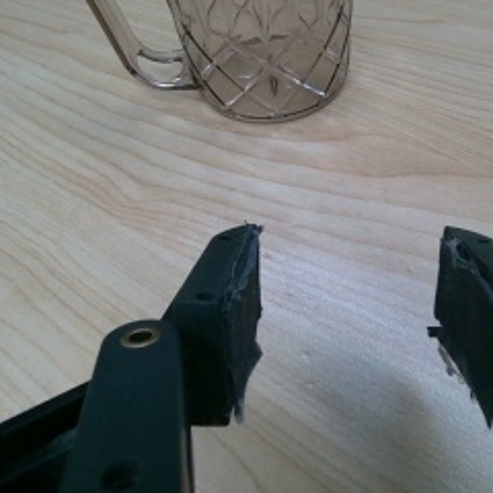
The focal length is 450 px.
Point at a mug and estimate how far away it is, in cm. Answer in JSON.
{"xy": [261, 56], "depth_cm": 16.6}
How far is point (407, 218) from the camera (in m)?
0.159
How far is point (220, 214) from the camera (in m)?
0.165
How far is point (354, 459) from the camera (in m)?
0.115
